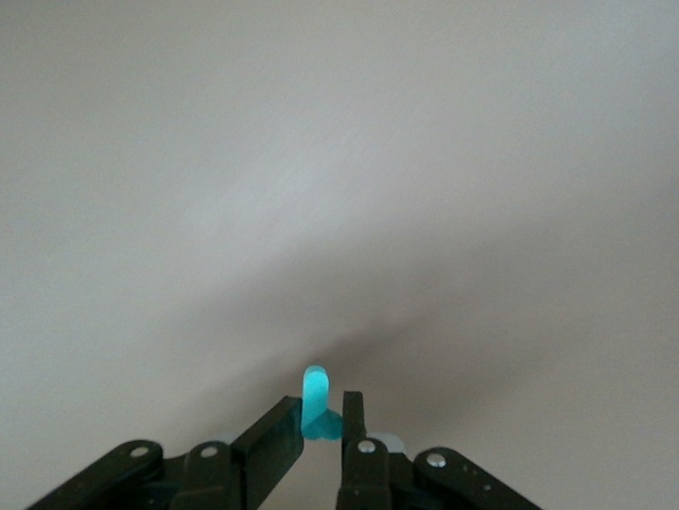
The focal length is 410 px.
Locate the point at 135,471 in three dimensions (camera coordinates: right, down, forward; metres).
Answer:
(-0.053, 0.054, 0.104)

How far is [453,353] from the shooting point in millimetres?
256

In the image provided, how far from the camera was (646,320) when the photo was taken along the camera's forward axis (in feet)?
0.863

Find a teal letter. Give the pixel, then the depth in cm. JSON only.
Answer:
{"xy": [315, 402], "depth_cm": 15.3}

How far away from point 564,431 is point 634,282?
10.6 centimetres

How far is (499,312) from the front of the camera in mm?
256

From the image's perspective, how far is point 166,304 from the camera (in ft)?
0.796

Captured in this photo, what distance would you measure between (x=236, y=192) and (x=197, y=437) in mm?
150

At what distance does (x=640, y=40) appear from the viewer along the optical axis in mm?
252

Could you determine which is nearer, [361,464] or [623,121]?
[361,464]

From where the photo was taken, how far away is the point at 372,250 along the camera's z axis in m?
0.249

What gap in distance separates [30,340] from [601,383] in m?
0.353

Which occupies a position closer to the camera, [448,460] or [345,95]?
[448,460]

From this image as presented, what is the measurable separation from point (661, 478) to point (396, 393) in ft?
0.617

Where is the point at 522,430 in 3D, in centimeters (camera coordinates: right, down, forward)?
(11.5, 11.0, 26.2)

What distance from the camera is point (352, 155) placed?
0.802 feet

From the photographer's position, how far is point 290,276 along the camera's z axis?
0.809ft

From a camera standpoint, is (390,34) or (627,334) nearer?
(390,34)
